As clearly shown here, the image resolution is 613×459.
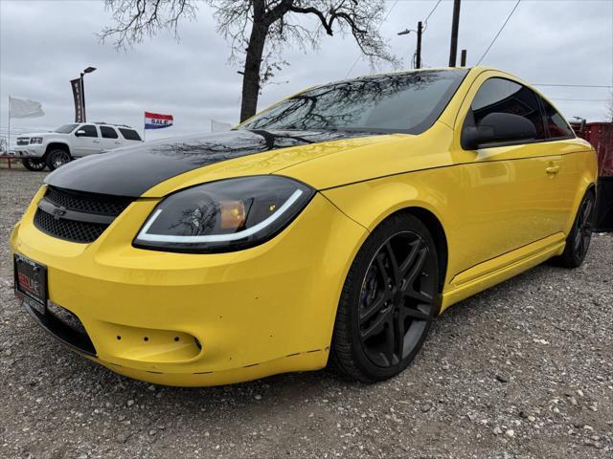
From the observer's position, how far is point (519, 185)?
281cm

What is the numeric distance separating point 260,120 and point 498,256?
1751mm

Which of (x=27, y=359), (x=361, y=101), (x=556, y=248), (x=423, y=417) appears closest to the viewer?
(x=423, y=417)

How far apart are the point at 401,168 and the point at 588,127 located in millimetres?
7446

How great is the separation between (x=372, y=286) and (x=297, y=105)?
1.64 m

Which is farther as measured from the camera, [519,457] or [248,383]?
[248,383]

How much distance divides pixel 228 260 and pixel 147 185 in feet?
1.50

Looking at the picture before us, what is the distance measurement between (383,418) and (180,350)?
836 mm

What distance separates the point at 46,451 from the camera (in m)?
1.64

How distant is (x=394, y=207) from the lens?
193 centimetres

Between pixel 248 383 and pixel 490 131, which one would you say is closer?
pixel 248 383

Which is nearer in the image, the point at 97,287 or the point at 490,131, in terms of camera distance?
the point at 97,287

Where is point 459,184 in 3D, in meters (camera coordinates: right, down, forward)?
(0.74, -0.22, 2.33)

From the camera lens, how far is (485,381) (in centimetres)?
218

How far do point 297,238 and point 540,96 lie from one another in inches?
114

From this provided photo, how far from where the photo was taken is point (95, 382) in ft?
6.82

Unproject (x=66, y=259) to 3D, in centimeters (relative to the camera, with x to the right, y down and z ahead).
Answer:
(-85, 11, 171)

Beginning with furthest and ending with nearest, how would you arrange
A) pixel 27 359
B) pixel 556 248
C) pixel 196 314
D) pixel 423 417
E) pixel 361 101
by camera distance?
1. pixel 556 248
2. pixel 361 101
3. pixel 27 359
4. pixel 423 417
5. pixel 196 314

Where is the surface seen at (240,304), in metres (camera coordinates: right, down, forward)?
(-0.22, 0.25, 1.58)

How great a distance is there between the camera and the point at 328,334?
1.79 m

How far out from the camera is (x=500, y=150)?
105 inches

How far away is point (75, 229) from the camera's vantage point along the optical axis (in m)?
1.83

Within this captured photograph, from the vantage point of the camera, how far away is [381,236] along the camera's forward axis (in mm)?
1928
